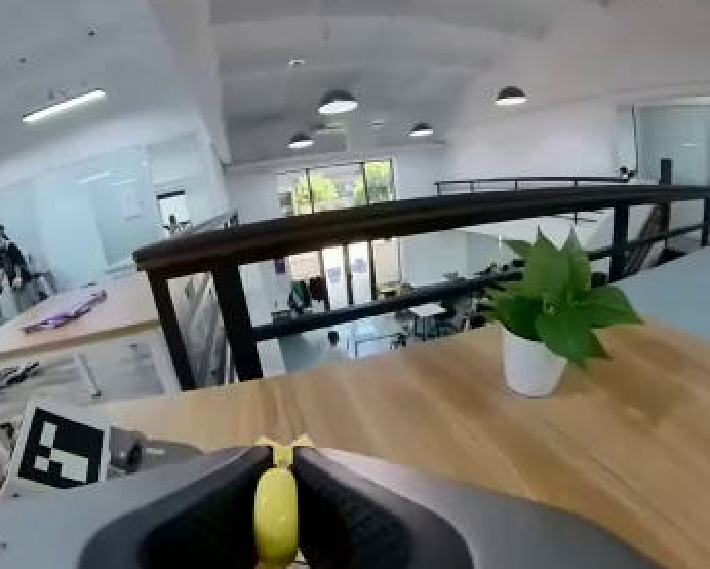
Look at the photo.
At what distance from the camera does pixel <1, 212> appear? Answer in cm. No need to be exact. 313 centimeters.
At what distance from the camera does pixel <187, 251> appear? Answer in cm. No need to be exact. 57 centimeters.
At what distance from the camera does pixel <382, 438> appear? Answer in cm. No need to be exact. 40 centimeters.
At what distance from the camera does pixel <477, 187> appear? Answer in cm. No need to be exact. 739 centimeters.
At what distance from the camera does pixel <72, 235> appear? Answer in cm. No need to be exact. 378 centimeters.
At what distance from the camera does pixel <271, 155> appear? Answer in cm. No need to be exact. 645 centimeters.
